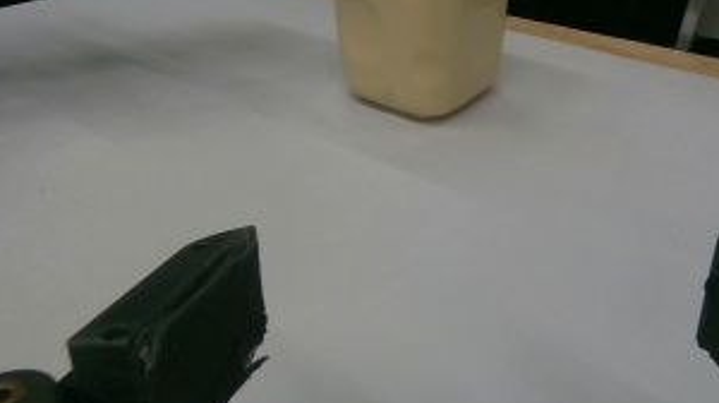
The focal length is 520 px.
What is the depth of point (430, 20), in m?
0.270
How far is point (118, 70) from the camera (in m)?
0.376
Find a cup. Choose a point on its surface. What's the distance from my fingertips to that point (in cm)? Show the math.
Where the fingertips would meet: pixel (469, 257), depth ≈ 11.2 cm
Cup: pixel (423, 17), depth ≈ 27.0 cm
Ahead = object depth − fingertip depth = 27.0 − 11.2 = 15.8 cm
Right of the fingertips ≈ -1.1 cm
Down from the fingertips ≈ -11.5 cm
Distance = √(ahead² + right² + down²) = √(15.8² + (-1.1)² + (-11.5)²) = 19.6 cm
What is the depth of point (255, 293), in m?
0.085
